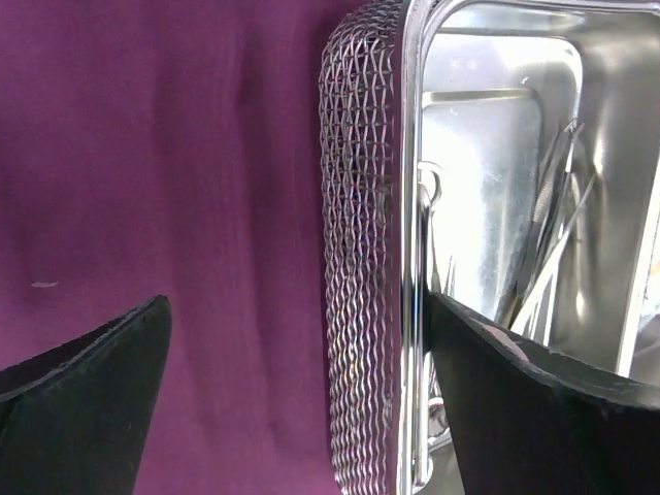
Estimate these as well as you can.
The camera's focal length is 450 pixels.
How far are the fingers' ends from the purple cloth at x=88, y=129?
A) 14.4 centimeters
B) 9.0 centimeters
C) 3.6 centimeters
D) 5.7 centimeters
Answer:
B
